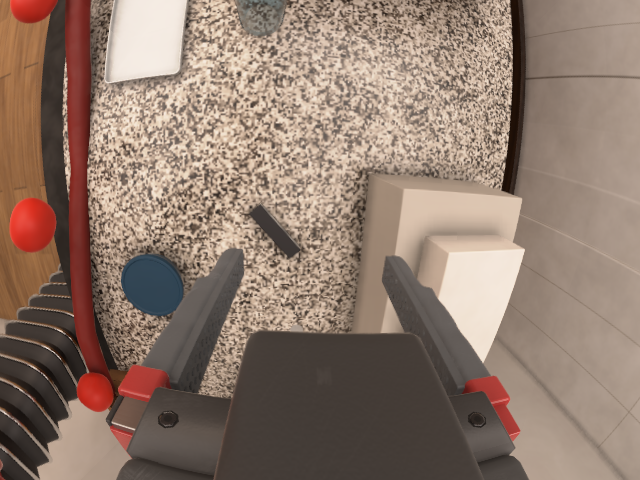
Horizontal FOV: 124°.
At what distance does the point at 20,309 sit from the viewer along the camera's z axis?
0.568 meters

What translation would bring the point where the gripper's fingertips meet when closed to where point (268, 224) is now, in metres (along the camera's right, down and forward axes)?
(-0.076, -0.038, 0.280)

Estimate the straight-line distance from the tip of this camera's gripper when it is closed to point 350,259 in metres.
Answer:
0.348

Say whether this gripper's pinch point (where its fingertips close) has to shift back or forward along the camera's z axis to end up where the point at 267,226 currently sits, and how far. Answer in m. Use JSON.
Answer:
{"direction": "forward", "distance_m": 0.280}

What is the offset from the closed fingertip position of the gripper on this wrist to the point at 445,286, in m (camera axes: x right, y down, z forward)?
(0.155, 0.042, 0.164)

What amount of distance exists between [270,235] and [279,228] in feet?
0.059

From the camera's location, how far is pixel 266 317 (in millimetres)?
524

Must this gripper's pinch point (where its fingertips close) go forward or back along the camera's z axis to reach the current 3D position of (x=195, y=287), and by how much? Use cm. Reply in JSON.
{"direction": "back", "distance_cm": 5.0}

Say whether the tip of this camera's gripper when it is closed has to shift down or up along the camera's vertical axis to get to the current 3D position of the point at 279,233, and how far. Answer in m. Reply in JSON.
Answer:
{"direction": "up", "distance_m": 0.025}

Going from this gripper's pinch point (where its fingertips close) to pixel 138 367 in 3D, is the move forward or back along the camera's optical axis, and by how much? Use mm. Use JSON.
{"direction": "back", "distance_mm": 100}

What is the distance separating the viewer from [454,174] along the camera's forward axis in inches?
19.25

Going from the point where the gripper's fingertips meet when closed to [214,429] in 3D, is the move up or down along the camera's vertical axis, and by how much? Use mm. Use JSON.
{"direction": "down", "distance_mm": 23}

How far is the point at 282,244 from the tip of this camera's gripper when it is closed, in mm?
300

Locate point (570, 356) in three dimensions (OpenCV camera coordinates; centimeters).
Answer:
(140.8, 65.5, 114.1)

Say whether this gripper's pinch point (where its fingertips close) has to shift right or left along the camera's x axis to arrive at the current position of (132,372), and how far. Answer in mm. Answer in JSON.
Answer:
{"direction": "left", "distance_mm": 49}

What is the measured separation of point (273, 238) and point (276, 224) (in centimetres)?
2.3

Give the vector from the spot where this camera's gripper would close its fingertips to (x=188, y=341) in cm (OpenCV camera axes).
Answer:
(-4.0, 1.9, -8.2)

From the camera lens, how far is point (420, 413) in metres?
0.033

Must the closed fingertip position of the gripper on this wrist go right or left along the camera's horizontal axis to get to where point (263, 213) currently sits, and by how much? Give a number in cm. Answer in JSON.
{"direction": "left", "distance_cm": 8.2}

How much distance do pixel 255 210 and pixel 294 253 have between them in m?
0.094
